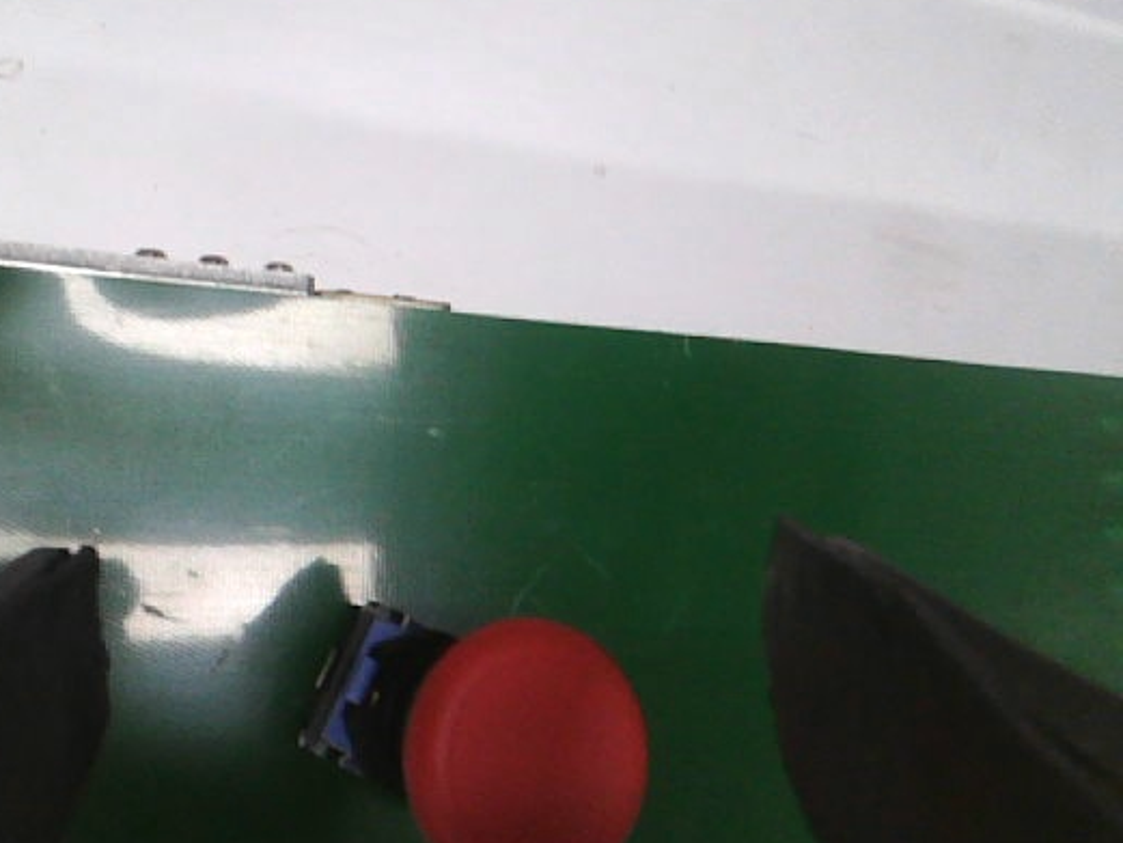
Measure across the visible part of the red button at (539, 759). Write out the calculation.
Physical span ~ 3.9 cm
Edge pixels: (404, 759), (647, 759)
Apparent span = 647 - 404 = 243 px
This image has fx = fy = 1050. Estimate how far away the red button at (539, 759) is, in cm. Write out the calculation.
Distance = focal length * physical span / apparent span = 1050 * 3.9 / 243 = 16.9 cm
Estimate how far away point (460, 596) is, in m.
0.234
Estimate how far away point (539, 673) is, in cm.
16.6
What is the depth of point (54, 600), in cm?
9.9
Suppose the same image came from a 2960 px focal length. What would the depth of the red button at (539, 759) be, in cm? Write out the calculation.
Distance = focal length * physical span / apparent span = 2960 * 3.9 / 243 = 47.5 cm
